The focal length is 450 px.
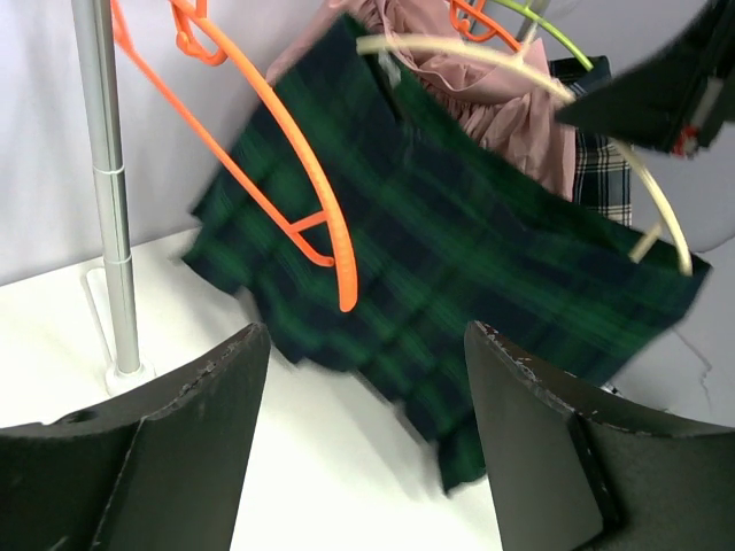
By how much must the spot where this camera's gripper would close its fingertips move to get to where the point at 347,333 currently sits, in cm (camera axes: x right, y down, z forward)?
(-2.4, 4.7, 35.1)

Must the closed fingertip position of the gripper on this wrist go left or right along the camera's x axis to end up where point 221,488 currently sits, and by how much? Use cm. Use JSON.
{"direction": "left", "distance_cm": 3.3}

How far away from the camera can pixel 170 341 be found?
2.119 ft

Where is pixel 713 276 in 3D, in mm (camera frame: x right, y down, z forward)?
(532, 2, 689)

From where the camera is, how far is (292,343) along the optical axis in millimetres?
506

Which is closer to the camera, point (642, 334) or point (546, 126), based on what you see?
point (642, 334)

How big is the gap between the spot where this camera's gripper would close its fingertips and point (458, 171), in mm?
254

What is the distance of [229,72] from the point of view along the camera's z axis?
615 millimetres

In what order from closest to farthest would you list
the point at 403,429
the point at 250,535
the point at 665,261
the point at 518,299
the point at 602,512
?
the point at 602,512 < the point at 665,261 < the point at 518,299 < the point at 250,535 < the point at 403,429

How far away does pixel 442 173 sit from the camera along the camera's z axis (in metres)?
0.378

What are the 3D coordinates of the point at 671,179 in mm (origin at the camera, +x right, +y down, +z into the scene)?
(463, -147, 686)

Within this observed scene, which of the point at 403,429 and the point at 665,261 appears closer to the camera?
the point at 665,261

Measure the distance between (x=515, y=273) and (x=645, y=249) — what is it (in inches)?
3.96

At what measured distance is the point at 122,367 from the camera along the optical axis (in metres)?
0.553

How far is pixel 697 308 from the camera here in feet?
2.372

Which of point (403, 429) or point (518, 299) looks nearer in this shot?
point (518, 299)

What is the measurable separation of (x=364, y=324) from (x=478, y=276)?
0.465 ft

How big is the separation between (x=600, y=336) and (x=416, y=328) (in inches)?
6.88

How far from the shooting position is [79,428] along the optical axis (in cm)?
6.2

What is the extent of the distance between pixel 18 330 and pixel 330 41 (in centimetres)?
55.7

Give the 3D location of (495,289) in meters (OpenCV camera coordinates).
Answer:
(0.112, 0.013, 0.406)

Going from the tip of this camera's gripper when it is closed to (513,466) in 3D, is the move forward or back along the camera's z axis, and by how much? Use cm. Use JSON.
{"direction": "back", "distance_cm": 4.8}

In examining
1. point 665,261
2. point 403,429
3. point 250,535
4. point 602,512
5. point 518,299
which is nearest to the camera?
point 602,512

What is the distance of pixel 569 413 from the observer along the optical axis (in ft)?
0.246

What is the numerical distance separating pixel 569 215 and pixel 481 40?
23.0 cm

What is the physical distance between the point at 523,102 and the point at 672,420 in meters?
0.439

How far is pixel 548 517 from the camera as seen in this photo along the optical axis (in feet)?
0.270
